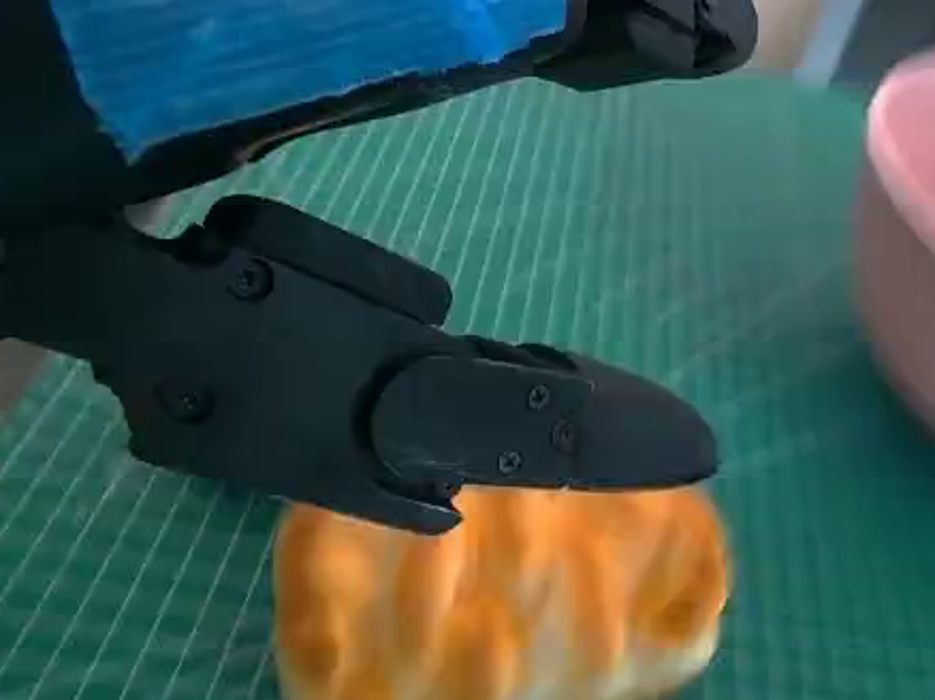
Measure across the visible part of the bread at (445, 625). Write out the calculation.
True span ≈ 10.2 cm
Edge pixels: (273, 643), (726, 598)
Apparent span = √((726 − 273)² + (643 − 598)²) = 455 px
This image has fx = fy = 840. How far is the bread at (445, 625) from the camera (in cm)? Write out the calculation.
Depth = focal length × true span / apparent span = 840 × 10.2 / 455 = 18.8 cm
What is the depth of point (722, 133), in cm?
44.0
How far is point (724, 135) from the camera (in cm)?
43.8
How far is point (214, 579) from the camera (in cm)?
21.8
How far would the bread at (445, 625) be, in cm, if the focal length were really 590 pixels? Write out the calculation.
Depth = focal length × true span / apparent span = 590 × 10.2 / 455 = 13.2 cm
